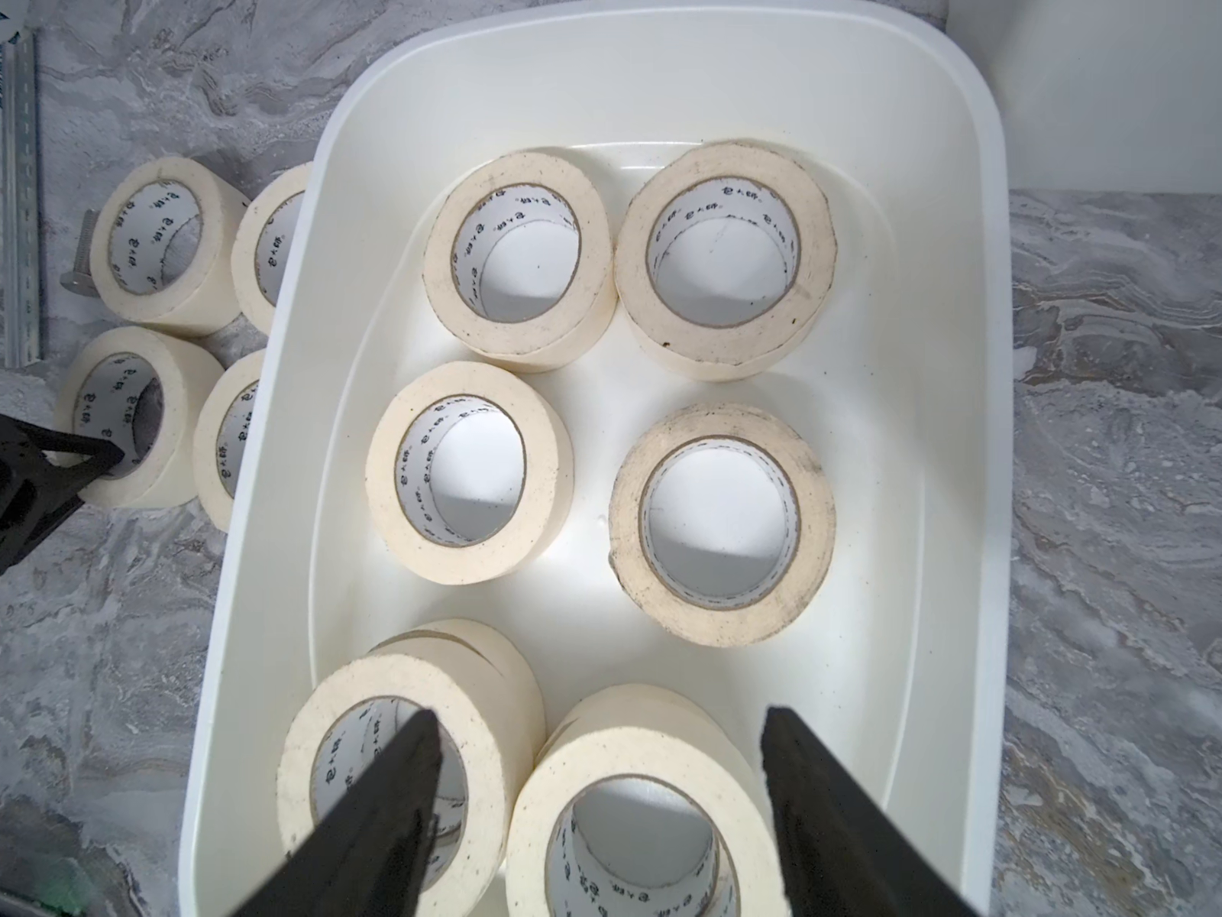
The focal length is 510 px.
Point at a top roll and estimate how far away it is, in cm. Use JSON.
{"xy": [174, 202], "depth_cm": 38.4}
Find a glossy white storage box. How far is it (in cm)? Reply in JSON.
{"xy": [612, 84], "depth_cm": 30.4}
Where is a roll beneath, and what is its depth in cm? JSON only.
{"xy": [134, 367], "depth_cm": 37.1}
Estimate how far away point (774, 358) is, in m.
0.282
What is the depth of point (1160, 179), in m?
0.257
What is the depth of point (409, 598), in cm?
32.1
